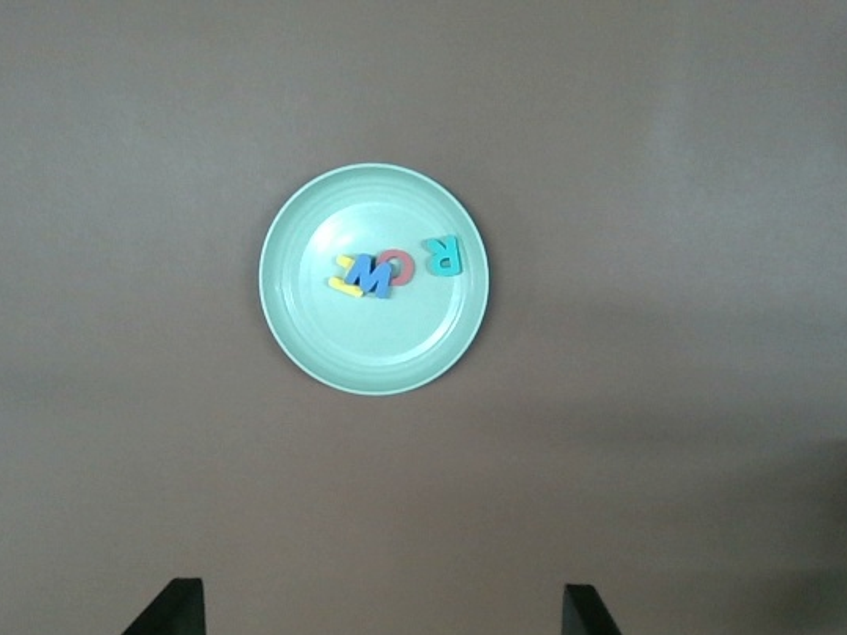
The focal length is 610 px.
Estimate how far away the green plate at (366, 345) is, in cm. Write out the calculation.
Physical size ≈ 19.8 cm
Edges: (374, 164), (374, 393)
Size in pixels = 393 - 164 = 229 px
Depth = focal length * physical size / size in pixels = 610 * 19.8 / 229 = 52.7 cm
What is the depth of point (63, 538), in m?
0.604
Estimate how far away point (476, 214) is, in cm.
54.2
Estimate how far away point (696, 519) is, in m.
0.612
